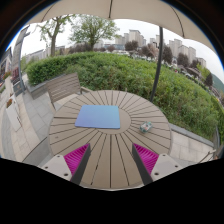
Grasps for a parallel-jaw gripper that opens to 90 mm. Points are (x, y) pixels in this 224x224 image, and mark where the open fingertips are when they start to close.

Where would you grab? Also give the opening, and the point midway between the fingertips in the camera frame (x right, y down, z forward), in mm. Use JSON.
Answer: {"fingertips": [[141, 123], [150, 130]], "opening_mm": 74, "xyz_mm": [203, 91, 490]}

